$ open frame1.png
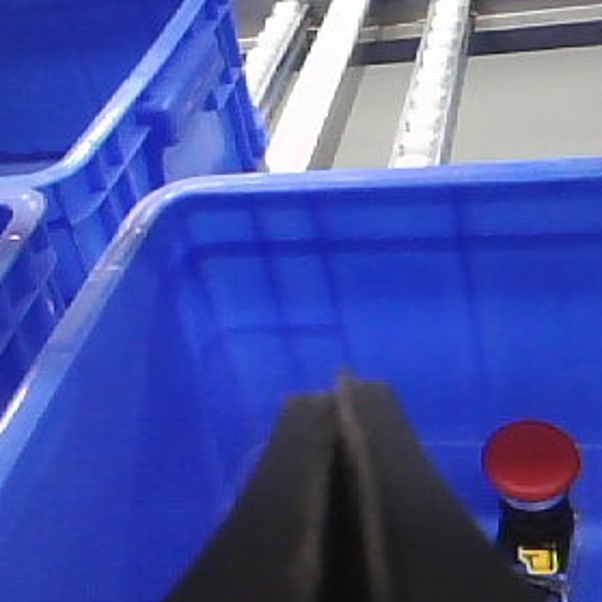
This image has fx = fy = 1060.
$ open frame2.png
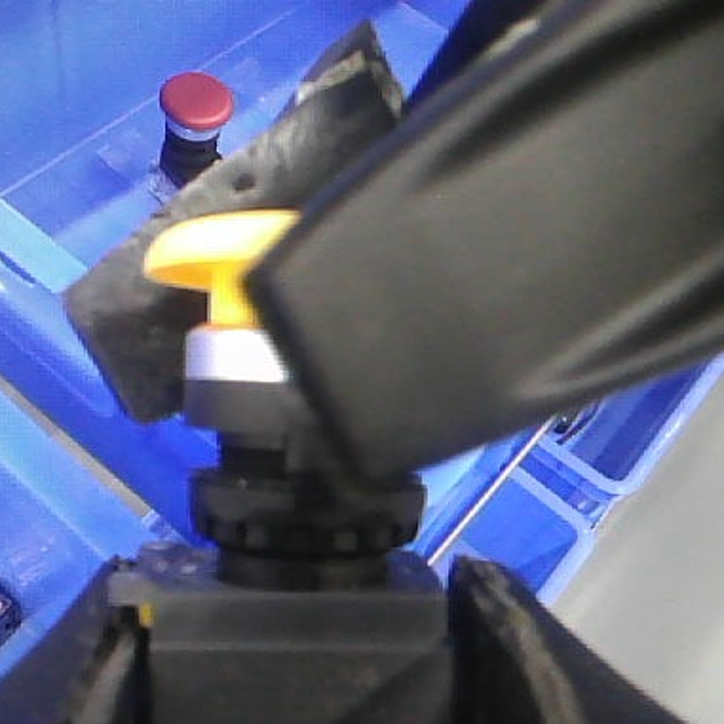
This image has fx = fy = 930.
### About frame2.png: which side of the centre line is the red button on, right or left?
left

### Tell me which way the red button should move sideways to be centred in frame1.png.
left

